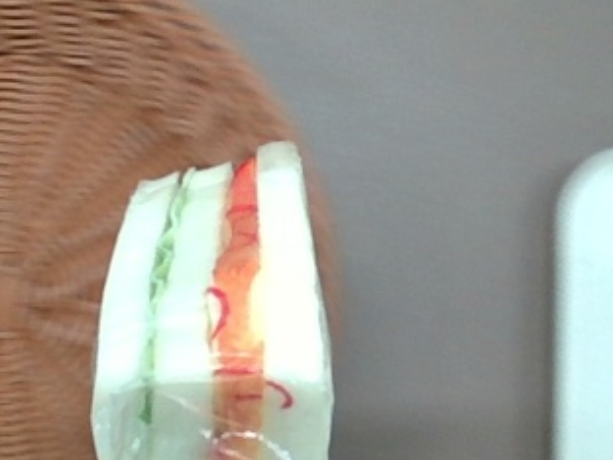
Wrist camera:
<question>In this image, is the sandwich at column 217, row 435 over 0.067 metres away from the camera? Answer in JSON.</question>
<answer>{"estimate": true}</answer>
